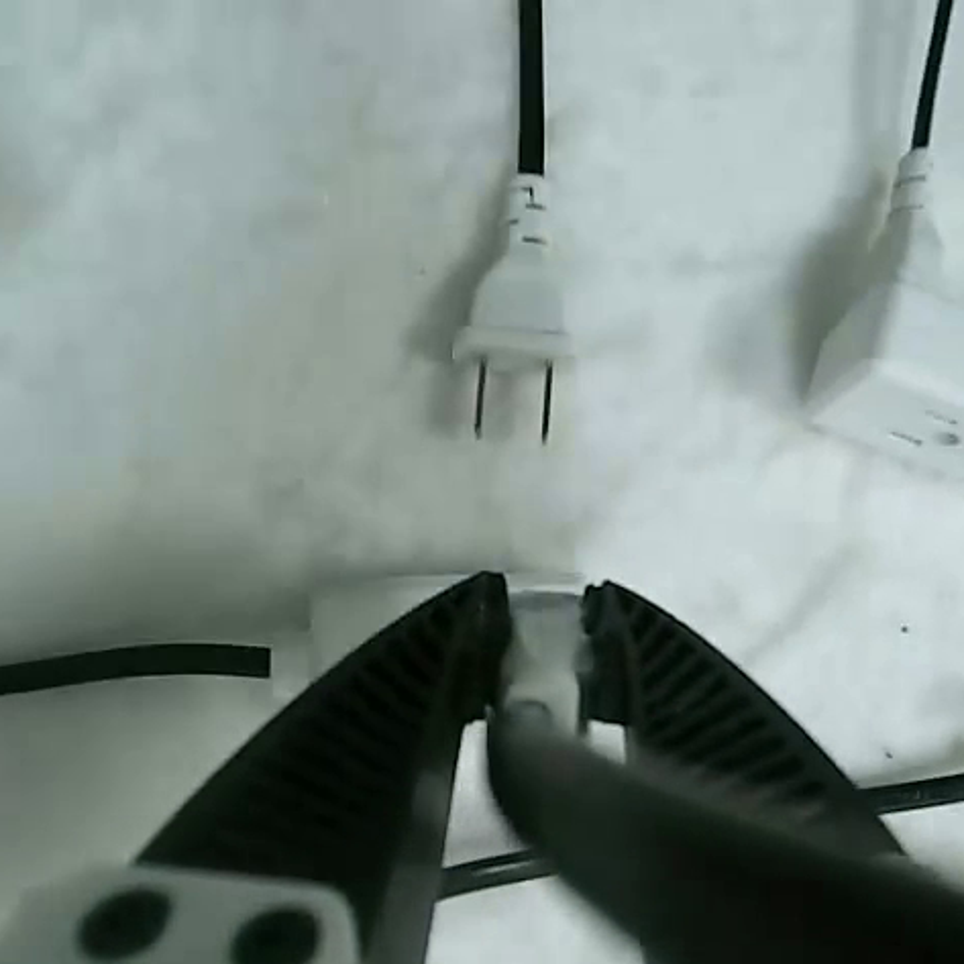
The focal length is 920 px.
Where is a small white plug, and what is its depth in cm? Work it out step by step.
Location: (518, 335)
Opposite edges: (475, 297), (563, 322)
Span in pixels = √((563 - 475)² + (322 - 297)²) = 91 px
Real span ≈ 1.8 cm
Depth = focal length × real span / span in pixels = 920 × 1.8 / 91 = 18.2 cm
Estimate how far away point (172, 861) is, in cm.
8.2
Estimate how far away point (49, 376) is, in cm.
17.3
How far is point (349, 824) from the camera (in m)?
0.087
